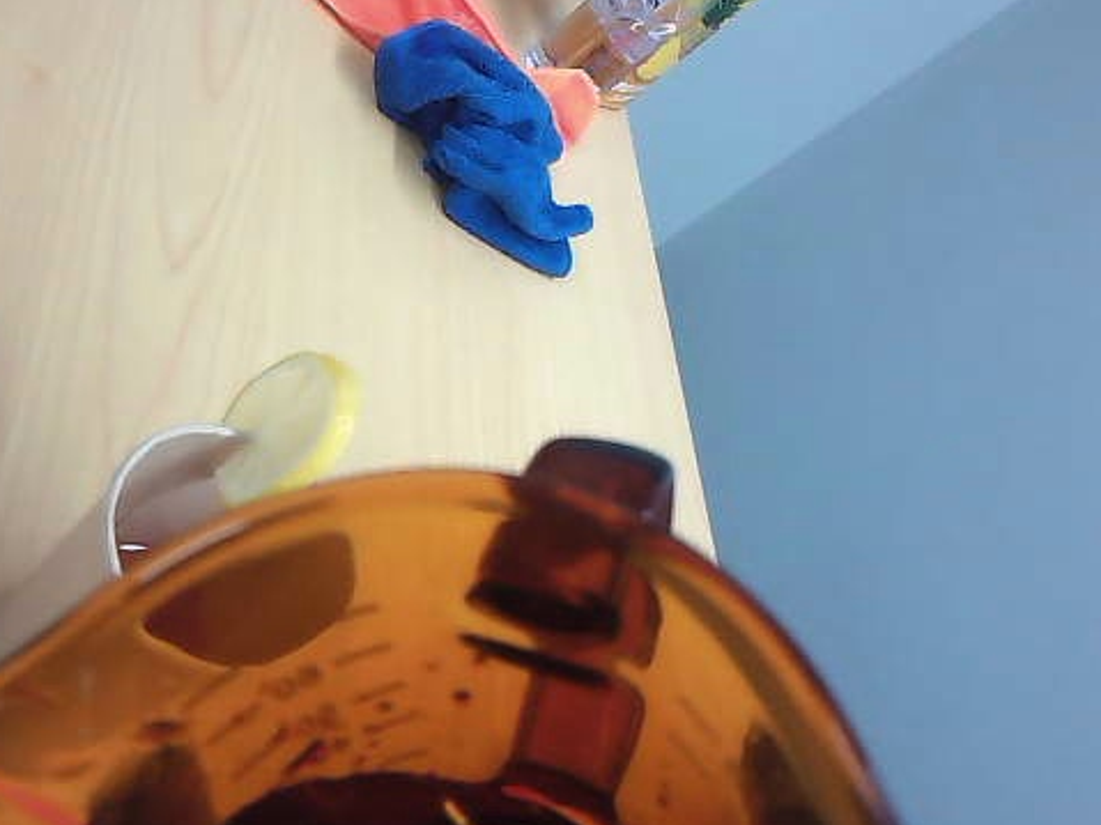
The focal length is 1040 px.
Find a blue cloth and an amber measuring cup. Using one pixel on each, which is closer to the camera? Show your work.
Blue cloth: at (481, 120), depth ≈ 60.4 cm
Amber measuring cup: at (359, 672), depth ≈ 8.3 cm
Compare the depths: 8.3 < 60.4
Answer: amber measuring cup
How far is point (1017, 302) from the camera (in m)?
1.87
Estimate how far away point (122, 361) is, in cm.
39.1
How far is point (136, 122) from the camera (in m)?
0.46
